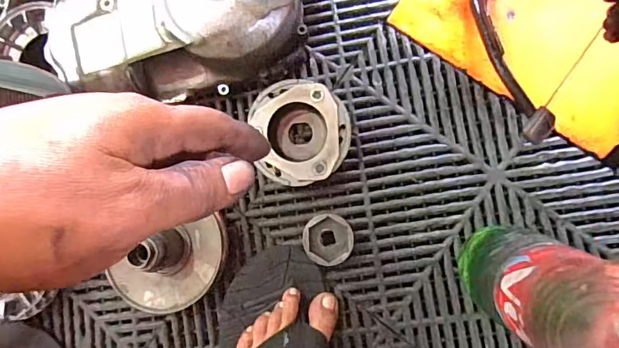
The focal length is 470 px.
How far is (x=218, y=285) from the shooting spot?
0.546m

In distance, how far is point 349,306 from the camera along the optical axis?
1.733 feet

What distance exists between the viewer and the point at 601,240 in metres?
0.499

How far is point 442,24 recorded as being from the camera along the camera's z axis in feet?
1.720

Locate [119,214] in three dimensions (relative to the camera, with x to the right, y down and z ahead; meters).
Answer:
(-0.060, 0.013, 0.148)

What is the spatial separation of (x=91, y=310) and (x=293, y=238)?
0.254 meters

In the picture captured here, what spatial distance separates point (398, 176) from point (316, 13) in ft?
0.696

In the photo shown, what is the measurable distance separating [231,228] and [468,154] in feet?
0.919

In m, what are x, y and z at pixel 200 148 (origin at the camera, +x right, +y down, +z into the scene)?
(-0.045, -0.011, 0.193)

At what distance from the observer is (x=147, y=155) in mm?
168

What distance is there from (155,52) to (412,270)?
14.24 inches

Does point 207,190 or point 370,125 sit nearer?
point 207,190

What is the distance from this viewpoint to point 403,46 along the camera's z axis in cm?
52.6

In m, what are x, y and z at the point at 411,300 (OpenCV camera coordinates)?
(0.110, 0.135, 0.522)

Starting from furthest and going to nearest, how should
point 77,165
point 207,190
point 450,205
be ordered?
point 450,205 > point 207,190 > point 77,165

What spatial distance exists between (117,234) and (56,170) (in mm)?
27

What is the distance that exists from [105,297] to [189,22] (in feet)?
1.098

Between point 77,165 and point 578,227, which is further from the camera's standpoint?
point 578,227

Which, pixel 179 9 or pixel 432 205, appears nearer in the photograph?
pixel 179 9

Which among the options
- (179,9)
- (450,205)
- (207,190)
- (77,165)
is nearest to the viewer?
(77,165)

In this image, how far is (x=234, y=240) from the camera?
1.795ft

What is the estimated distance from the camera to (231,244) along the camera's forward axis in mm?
548

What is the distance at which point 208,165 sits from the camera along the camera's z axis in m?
0.187
